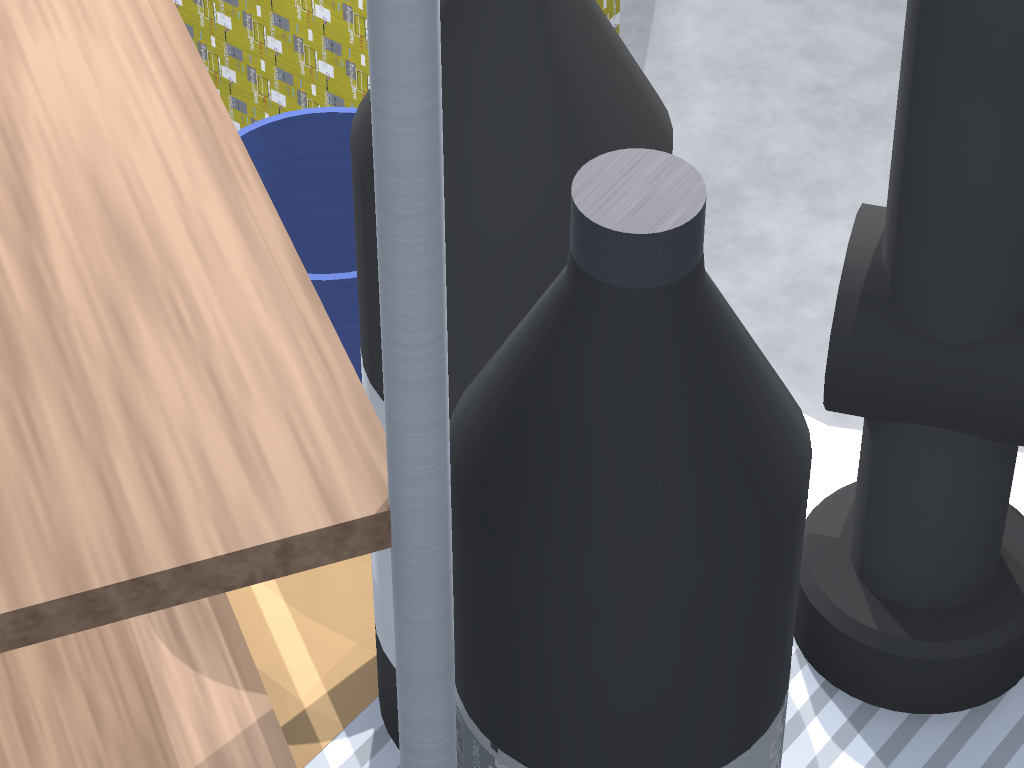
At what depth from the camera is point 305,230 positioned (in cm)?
99.9

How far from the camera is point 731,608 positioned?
2.158 feet

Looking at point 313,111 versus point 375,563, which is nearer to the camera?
point 375,563

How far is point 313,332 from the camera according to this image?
25.97 inches

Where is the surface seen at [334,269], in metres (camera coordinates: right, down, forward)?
(-0.064, -0.042, 1.014)

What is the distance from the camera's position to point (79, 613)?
603mm

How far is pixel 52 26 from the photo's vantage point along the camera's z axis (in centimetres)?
74.9

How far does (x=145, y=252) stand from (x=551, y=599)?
0.432 ft

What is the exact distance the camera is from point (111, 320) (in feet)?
2.175

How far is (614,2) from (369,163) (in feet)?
5.100

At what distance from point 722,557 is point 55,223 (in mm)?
185

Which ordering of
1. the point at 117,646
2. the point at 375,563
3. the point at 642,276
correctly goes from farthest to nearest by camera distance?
the point at 117,646 > the point at 375,563 > the point at 642,276

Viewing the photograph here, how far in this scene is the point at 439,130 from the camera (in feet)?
1.786

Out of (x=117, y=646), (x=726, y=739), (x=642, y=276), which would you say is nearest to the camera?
(x=642, y=276)

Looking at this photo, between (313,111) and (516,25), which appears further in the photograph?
(313,111)

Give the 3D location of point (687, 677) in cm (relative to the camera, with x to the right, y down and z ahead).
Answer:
(4.2, 7.0, 66.8)

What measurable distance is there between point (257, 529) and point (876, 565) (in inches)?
13.15

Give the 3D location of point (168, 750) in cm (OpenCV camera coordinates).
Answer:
(-10.9, 11.6, 88.7)

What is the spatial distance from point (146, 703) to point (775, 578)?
30.2 cm

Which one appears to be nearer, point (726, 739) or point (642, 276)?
point (642, 276)

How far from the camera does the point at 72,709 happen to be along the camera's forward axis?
899mm

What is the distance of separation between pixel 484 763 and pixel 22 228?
0.586ft

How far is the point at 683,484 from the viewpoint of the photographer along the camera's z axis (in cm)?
63.6
